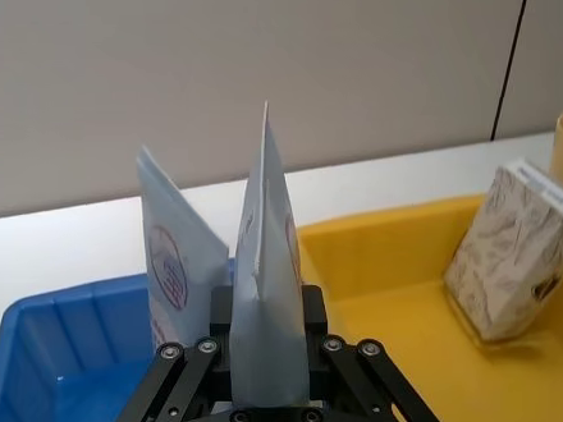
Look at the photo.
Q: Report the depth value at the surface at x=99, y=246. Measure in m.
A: 0.433 metres
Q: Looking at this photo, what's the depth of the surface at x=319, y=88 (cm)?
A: 51.3 centimetres
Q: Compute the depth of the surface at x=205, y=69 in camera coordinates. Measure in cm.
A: 46.1 centimetres
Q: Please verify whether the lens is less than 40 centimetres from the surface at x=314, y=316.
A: Yep
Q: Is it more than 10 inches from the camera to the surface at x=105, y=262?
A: Yep
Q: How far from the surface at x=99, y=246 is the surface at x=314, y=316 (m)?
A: 0.323 metres
